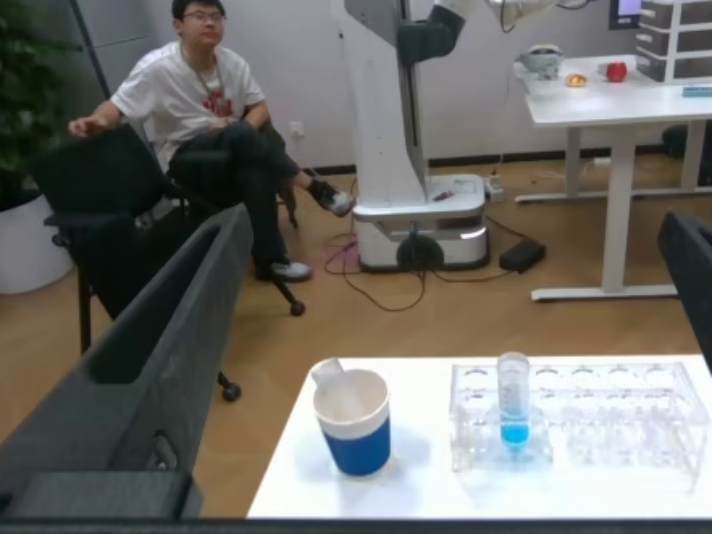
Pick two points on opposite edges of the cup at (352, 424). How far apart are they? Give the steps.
Real span ~ 10.2 cm
Opposite edges: (349, 370), (355, 475)
Apparent span = sqrt((355 - 349)**2 + (475 - 370)**2) = 105 px
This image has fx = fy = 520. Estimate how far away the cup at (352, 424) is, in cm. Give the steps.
Distance = focal length * real span / apparent span = 520 * 10.2 / 105 = 50.5 cm
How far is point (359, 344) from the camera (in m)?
1.88
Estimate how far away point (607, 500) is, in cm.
47.9
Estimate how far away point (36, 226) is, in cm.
249.2
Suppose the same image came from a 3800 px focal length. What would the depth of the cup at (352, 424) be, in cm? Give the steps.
Distance = focal length * real span / apparent span = 3800 * 10.2 / 105 = 369.1 cm
